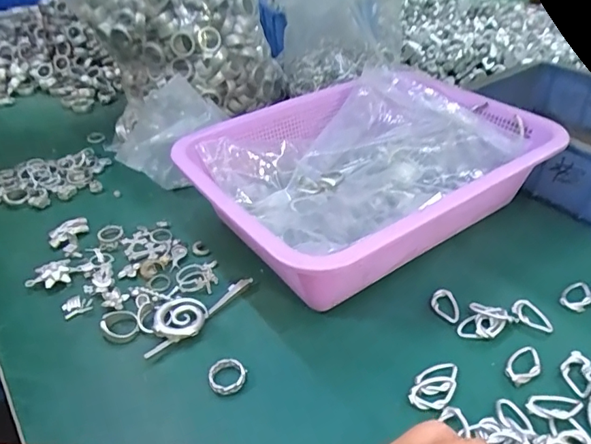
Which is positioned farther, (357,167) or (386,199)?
(357,167)

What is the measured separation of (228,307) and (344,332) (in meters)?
0.093

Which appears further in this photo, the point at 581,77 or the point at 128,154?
the point at 581,77

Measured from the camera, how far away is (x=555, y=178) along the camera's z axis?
0.444 m

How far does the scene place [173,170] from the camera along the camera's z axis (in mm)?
517

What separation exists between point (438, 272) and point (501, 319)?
0.062 metres

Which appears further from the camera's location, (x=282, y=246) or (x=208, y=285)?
(x=208, y=285)

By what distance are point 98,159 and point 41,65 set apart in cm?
27.4

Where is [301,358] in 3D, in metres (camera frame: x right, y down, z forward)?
(0.004, 0.098, 0.341)

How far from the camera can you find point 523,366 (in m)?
0.318

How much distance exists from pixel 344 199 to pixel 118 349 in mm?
215

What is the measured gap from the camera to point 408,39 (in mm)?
819

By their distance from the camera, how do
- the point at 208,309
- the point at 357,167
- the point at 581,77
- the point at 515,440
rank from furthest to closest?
the point at 581,77, the point at 357,167, the point at 208,309, the point at 515,440

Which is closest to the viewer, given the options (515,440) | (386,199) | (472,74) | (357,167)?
(515,440)

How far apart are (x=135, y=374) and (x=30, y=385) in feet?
0.240

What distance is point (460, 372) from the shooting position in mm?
316

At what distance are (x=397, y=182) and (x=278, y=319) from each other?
0.159 meters

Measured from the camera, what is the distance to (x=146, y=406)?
1.023 ft

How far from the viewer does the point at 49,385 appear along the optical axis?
1.071 feet

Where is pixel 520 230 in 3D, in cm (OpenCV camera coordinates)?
(20.6, 0.8, 43.5)

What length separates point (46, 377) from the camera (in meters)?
0.331

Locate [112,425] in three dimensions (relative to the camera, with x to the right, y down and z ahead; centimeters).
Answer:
(-11.8, 13.1, 30.5)

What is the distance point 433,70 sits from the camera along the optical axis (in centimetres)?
70.8
